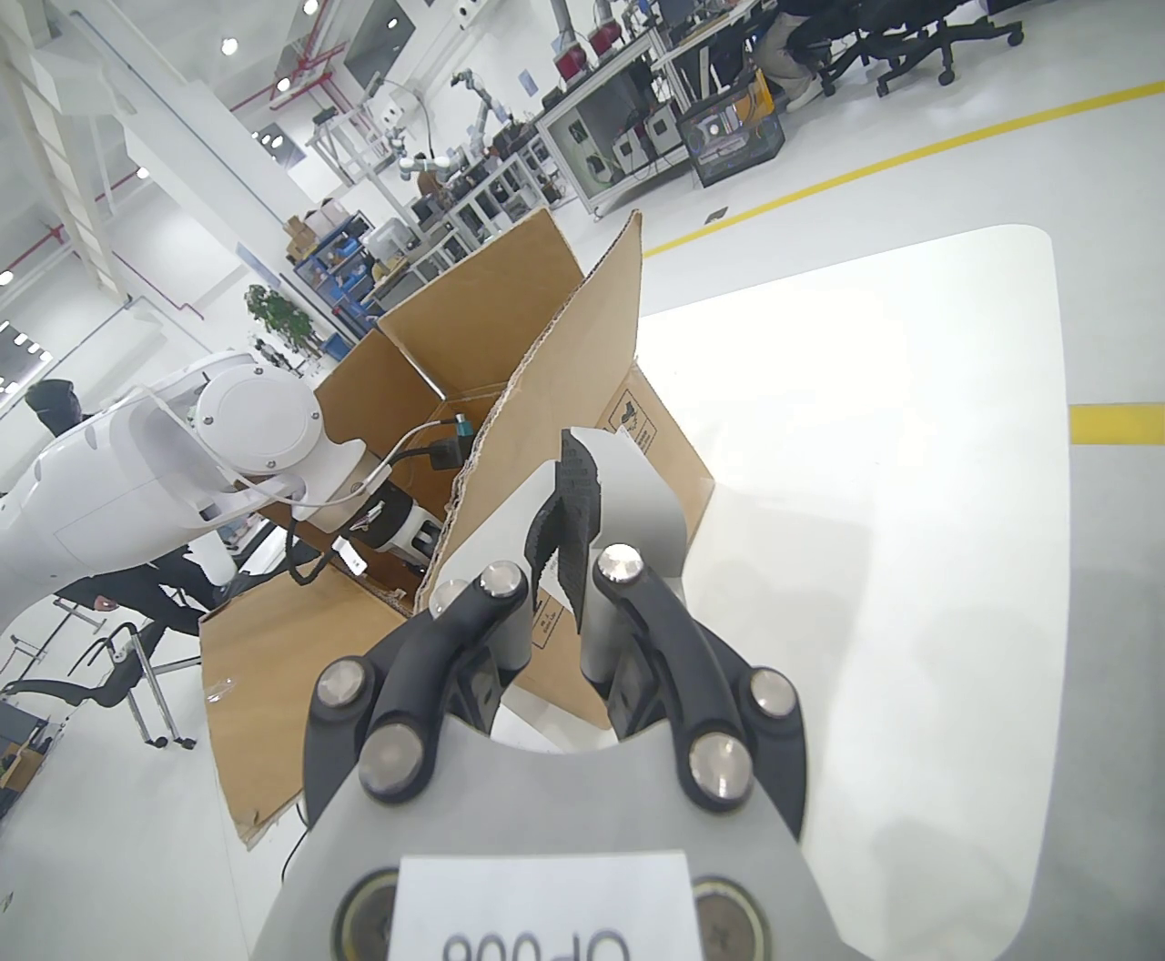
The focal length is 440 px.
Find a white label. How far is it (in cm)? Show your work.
Location: (608, 905)
Endpoints: (395, 906), (693, 906)
Span in pixels = 693 - 395 = 298 px
True span ~ 3.3 cm
Depth = focal length * true span / span in pixels = 440 * 3.3 / 298 = 4.9 cm
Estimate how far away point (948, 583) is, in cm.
27.2
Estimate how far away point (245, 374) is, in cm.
27.8
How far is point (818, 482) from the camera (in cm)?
36.3
